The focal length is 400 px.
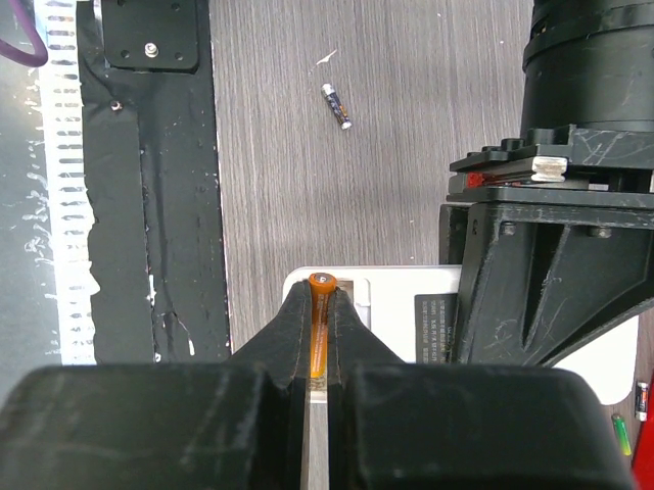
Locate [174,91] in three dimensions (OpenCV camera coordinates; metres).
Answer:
(-0.126, -0.126, 0.325)

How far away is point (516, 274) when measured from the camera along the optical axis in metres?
0.134

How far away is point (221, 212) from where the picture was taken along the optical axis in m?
0.339

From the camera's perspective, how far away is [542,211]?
0.118 m

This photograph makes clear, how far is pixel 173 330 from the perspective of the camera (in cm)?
32.9

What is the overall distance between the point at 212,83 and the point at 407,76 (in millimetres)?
179

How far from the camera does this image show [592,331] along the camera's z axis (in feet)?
0.438

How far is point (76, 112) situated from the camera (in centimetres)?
30.8

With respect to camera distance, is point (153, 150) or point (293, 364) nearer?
point (293, 364)

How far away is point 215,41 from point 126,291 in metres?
0.220

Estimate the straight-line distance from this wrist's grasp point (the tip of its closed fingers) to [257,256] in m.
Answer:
0.205

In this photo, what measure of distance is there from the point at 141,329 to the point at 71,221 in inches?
3.96

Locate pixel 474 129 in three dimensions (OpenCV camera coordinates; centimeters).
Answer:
(14.5, -11.5, 39.5)

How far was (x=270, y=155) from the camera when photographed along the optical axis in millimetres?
347

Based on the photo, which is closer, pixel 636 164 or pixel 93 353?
pixel 636 164

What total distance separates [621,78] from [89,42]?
349 mm

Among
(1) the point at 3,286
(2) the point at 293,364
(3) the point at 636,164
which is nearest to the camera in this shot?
(2) the point at 293,364

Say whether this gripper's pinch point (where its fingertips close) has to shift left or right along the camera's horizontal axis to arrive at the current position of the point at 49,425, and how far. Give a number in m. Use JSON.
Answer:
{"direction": "left", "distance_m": 0.019}

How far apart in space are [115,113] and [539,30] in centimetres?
29.8

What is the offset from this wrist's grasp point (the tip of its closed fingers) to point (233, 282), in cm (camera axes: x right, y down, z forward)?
(-7.8, 1.4, 19.2)

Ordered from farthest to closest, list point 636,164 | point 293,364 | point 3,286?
point 3,286, point 636,164, point 293,364

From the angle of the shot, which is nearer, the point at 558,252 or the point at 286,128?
the point at 558,252

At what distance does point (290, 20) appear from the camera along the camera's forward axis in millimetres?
350

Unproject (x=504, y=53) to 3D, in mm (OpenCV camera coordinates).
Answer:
(178, -194, 402)

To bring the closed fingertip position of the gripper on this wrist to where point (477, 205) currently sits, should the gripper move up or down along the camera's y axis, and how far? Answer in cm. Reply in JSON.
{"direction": "up", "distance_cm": 3.1}

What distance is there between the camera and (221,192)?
338 mm

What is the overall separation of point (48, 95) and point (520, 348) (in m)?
0.359
